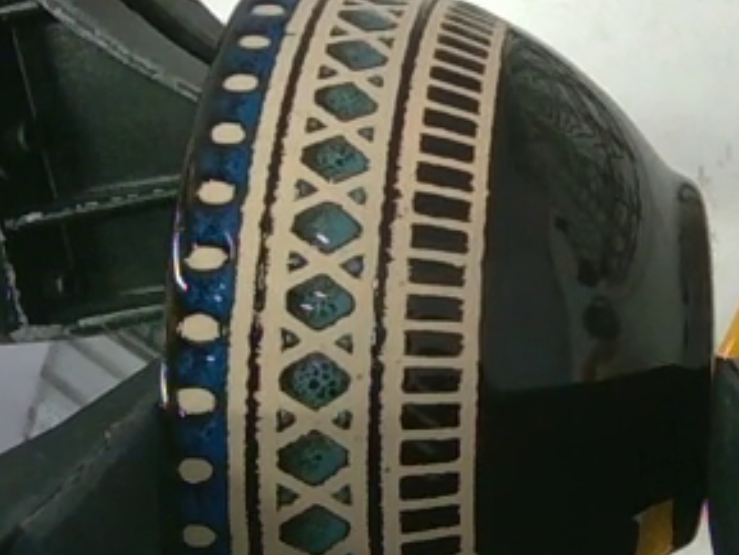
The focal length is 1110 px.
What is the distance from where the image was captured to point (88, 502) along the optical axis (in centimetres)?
9.8

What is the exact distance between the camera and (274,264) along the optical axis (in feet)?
0.38

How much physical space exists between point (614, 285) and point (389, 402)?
0.03 m

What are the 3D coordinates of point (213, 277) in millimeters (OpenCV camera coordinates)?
(-16, 0, 116)

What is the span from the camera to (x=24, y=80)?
0.718 feet

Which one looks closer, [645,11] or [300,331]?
[300,331]

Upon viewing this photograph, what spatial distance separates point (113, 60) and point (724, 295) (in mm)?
257

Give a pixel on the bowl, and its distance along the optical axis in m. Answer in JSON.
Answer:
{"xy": [430, 364], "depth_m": 0.115}

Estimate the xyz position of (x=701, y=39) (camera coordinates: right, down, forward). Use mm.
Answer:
(130, -93, 418)

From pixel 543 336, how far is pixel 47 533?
5.5cm

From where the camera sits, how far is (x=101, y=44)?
0.20 metres

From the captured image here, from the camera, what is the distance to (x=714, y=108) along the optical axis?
1.343ft

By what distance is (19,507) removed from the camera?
0.09 meters

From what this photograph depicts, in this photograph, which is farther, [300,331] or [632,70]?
[632,70]

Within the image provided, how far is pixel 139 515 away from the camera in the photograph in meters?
0.11

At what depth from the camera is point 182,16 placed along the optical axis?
0.23 meters

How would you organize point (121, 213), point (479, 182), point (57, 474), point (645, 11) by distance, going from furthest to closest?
1. point (645, 11)
2. point (121, 213)
3. point (479, 182)
4. point (57, 474)
